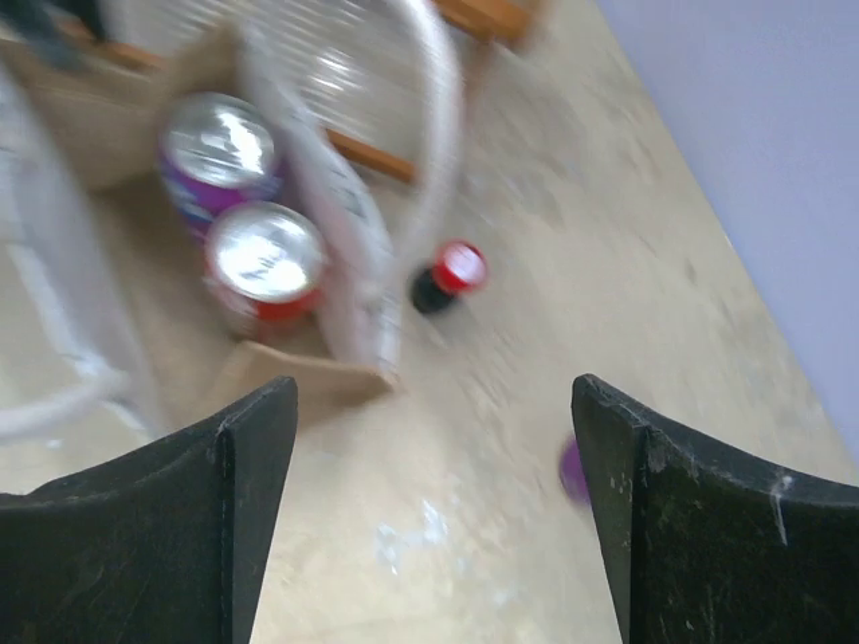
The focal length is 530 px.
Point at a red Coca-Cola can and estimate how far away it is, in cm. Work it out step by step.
Position in the image: (266, 258)
Edges: (236, 206), (296, 322)
Size in the image = sqrt((296 - 236)**2 + (322 - 206)**2) = 131 px
Actual size ~ 7.0 cm
Distance from the camera = focal length * actual size / size in the image = 530 * 7.0 / 131 = 28.3 cm
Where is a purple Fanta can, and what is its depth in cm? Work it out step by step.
Position in the image: (222, 160)
Edges: (186, 98), (242, 203)
Size in the image = sqrt((242 - 186)**2 + (203 - 98)**2) = 119 px
Actual size ~ 6.1 cm
Distance from the camera = focal length * actual size / size in the image = 530 * 6.1 / 119 = 27.2 cm
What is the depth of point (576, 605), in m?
0.417
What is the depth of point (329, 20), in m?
0.444
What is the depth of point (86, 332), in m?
0.235
